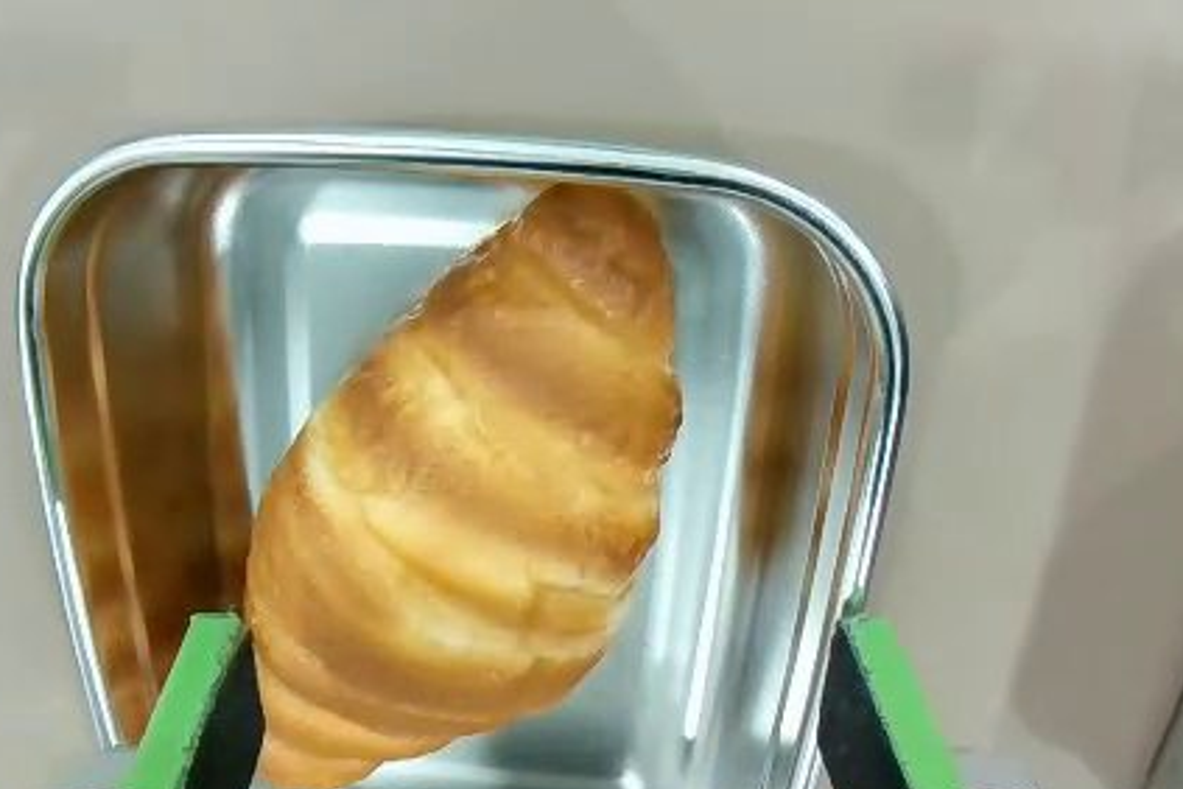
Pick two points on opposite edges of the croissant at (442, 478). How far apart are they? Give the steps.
True size ≈ 6.2 cm
Opposite edges: (343, 382), (610, 641)
Apparent size = √((610 - 343)² + (641 - 382)²) = 372 px
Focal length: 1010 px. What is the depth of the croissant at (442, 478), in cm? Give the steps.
Distance = focal length × true size / apparent size = 1010 × 6.2 / 372 = 16.8 cm
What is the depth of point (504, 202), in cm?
18.2
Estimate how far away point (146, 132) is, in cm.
18.5
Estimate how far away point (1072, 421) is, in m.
0.186
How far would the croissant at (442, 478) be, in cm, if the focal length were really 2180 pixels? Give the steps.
Distance = focal length × true size / apparent size = 2180 × 6.2 / 372 = 36.3 cm
